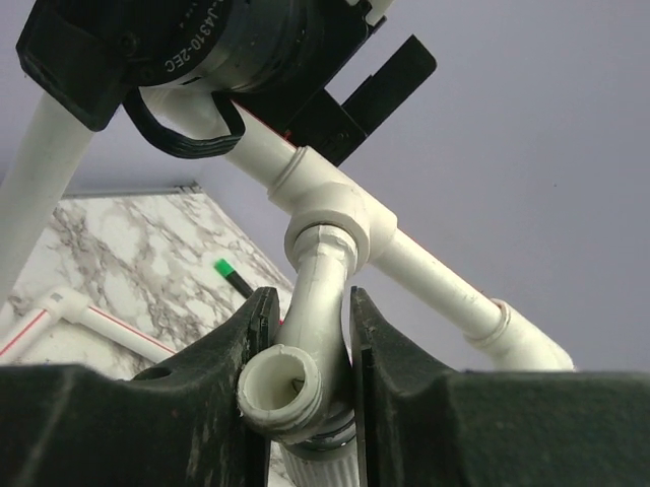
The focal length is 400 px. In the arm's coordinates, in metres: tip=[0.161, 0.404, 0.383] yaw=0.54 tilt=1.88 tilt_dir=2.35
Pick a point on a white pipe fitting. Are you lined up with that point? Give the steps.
White pipe fitting: at (289, 386)
Where the gripper would land if it went straight down: (312, 298)
Error right in the image ≈ -0.010 m
Error up in the image ≈ -0.055 m
Image right, in the arm's axes = (cos(yaw), sin(yaw)) = (cos(0.54), sin(0.54)) = (0.858, 0.514)
Image up, in the arm's axes = (-sin(yaw), cos(yaw)) = (-0.514, 0.858)
Move = error right · image right + error up · image up = -0.010 · (0.858, 0.514) + (-0.055) · (-0.514, 0.858) = (0.020, -0.052) m
New position = tip + move = (0.161, 0.404) + (0.020, -0.052) = (0.181, 0.352) m
Distance to move = √(0.020² + (-0.052)²) = 0.056 m
Lined up (within 0.02 m)? 0.056 ≥ 0.02, so no
